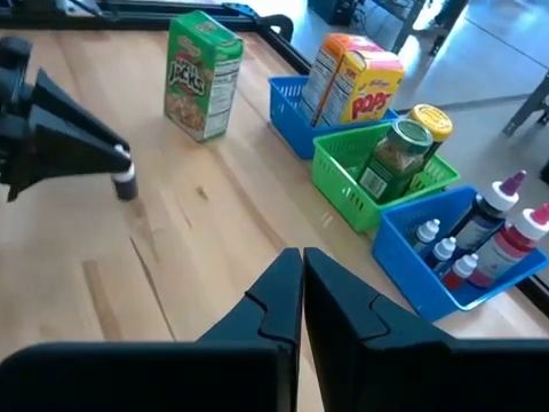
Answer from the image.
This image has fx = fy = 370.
| range delta point (341, 117) minus point (485, 251) | 0.082m. |
| real distance point (484, 131) to point (485, 251) | 2.684m. |
| estimated depth of point (484, 131) | 2.653m. |
| lens-to-point (196, 109) distance | 0.421m. |
| depth of point (361, 222) | 0.393m. |
